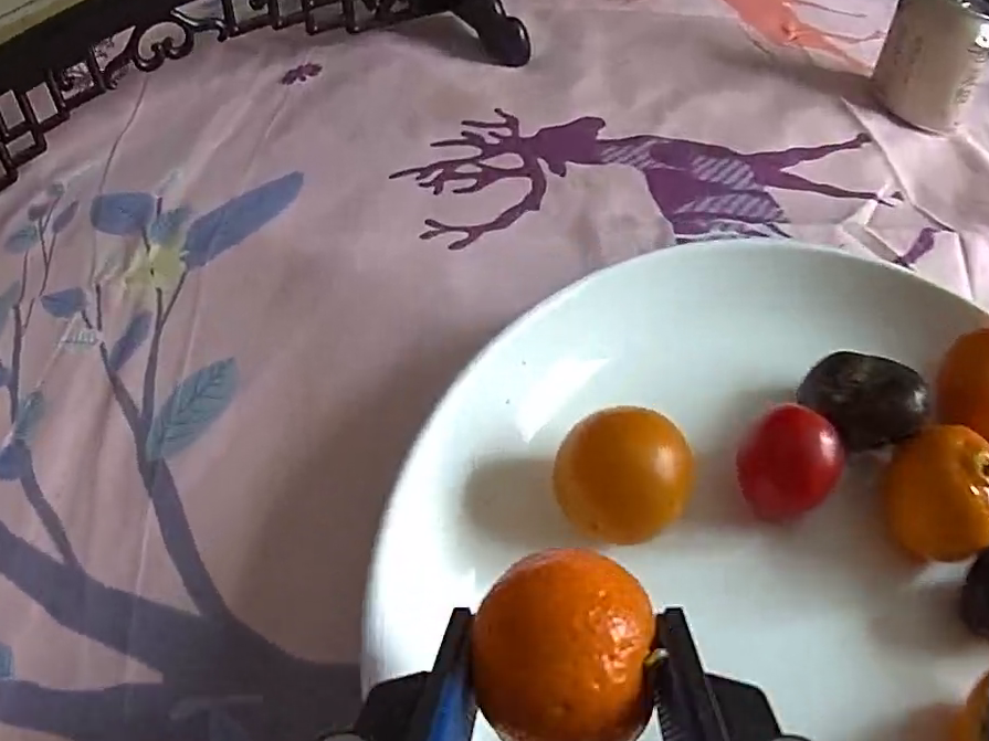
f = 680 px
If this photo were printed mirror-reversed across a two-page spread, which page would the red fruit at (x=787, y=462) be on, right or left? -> left
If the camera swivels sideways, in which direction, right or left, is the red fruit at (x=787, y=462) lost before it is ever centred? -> left
